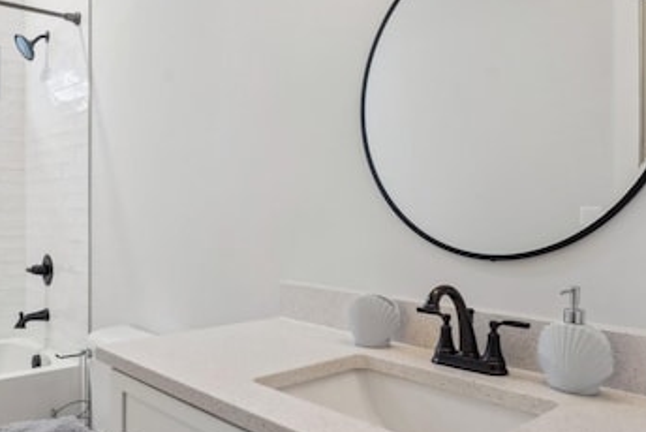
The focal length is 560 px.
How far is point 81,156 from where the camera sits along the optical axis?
8.88ft

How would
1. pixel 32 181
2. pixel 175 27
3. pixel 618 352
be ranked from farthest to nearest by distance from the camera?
pixel 32 181, pixel 175 27, pixel 618 352

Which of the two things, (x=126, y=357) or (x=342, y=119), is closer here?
(x=126, y=357)

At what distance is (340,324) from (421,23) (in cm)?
77

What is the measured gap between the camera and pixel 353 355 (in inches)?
49.2

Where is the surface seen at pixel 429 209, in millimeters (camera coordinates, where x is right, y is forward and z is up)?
(239, 1322, 17)

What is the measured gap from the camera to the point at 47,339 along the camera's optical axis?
3008mm

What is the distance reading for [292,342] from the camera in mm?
1356

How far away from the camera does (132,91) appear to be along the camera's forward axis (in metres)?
2.33

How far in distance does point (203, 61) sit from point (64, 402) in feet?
5.75

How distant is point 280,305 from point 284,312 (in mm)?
34

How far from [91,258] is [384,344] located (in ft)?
5.96

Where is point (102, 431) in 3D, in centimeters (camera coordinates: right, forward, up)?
(-91, 227, -87)

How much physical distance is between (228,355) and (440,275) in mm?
504

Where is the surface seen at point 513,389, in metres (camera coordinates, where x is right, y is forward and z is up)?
(0.33, 1.04, -0.31)

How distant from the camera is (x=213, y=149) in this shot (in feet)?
6.34

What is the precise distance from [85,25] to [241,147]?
143 centimetres

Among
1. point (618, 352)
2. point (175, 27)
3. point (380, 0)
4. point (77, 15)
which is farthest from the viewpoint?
point (77, 15)

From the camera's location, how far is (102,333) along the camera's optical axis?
7.30 ft

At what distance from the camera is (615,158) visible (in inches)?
41.8

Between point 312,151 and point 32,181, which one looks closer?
point 312,151

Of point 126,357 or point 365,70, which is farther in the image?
point 365,70

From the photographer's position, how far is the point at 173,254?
6.95 feet
